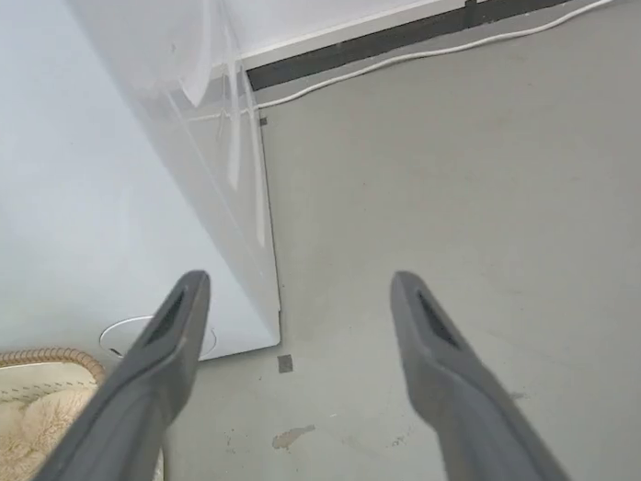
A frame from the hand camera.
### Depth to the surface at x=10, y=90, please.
roughly 22.1 cm

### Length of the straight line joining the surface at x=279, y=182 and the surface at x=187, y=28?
roughly 30.7 cm

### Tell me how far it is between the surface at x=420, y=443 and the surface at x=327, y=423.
roughly 9.4 cm

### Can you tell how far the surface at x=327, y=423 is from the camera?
roughly 46.1 cm

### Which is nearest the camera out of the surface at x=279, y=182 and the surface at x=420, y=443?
the surface at x=420, y=443

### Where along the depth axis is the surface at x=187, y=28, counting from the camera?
roughly 41.4 cm

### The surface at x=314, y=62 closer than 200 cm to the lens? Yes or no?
yes

